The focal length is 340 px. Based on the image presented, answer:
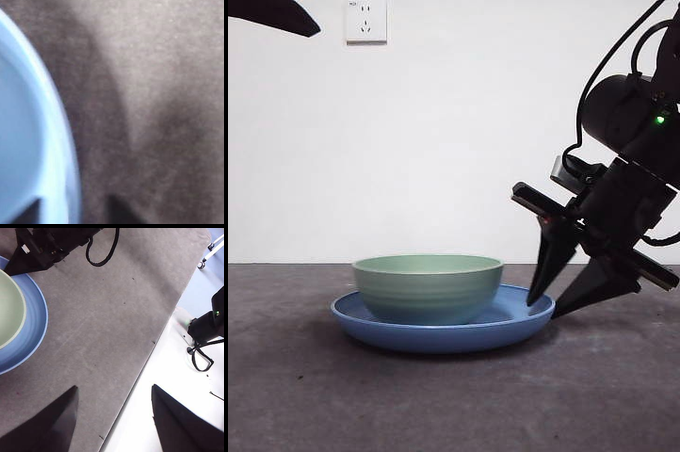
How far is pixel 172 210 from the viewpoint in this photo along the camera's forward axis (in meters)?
0.124

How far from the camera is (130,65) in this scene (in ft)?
0.442

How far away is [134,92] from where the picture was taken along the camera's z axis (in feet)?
0.437

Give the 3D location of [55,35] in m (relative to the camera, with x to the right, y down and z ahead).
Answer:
(-0.025, -0.034, 0.148)

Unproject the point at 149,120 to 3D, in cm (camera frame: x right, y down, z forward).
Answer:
(1.4, 0.3, 13.0)

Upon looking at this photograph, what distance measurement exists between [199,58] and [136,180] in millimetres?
50

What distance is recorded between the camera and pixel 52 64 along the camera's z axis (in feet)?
0.484

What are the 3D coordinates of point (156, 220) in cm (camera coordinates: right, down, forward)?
(1.6, 4.0, 12.5)

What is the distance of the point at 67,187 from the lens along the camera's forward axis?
0.400 ft

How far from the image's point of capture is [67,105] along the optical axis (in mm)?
144

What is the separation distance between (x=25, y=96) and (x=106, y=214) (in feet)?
0.202

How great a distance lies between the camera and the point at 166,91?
0.129 meters

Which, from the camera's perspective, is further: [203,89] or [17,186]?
[17,186]

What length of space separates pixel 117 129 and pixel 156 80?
0.079 feet

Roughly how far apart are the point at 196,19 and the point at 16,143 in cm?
8.9

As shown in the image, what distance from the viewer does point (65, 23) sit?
14.7 cm

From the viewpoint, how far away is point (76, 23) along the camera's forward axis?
0.145 m

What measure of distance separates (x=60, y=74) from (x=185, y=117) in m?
0.056

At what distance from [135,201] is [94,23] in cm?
7.4

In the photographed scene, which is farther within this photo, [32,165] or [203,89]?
[32,165]
